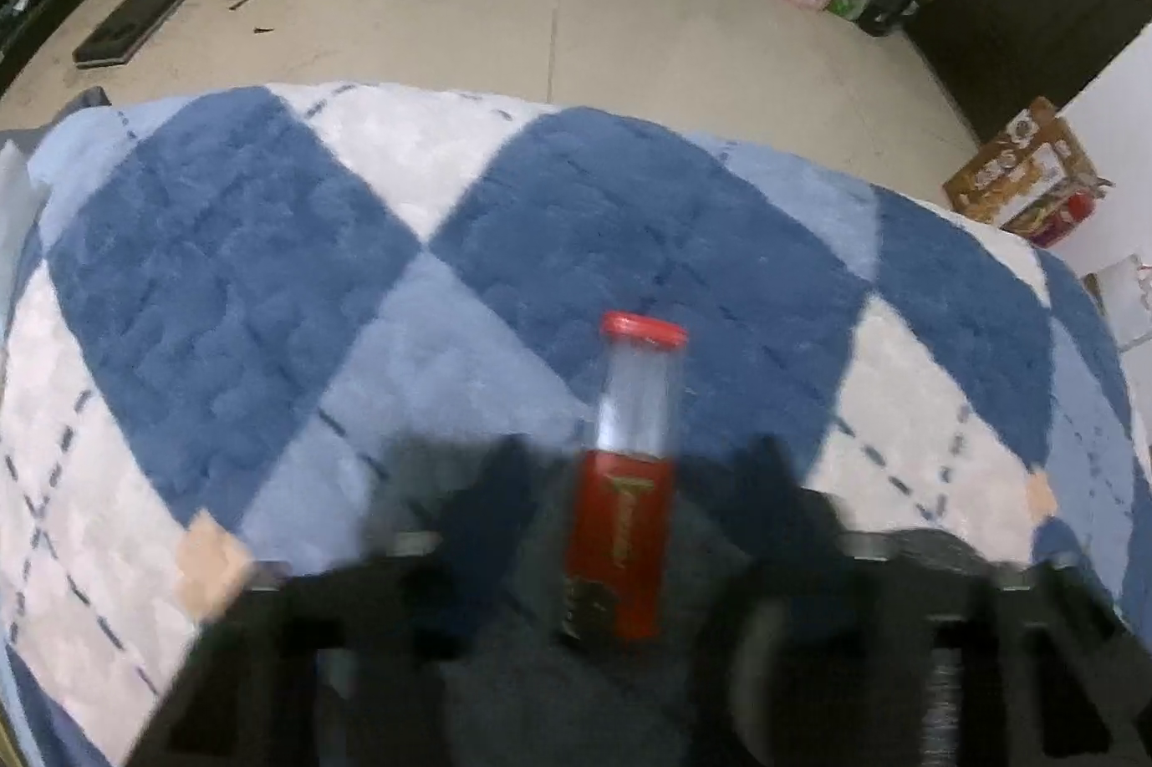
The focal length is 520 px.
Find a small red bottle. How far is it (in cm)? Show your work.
Position in the image: (624, 493)
Endpoints: (580, 474), (673, 484)
Size in pixels = sqrt((673 - 580)^2 + (484 - 474)^2) = 94 px
Real size ≈ 2.2 cm
Depth = focal length * real size / size in pixels = 520 * 2.2 / 94 = 12.2 cm
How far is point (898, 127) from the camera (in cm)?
122.3
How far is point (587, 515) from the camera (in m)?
0.109
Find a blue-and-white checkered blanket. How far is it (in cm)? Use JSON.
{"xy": [271, 293], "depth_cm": 10.8}
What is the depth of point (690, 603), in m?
0.113
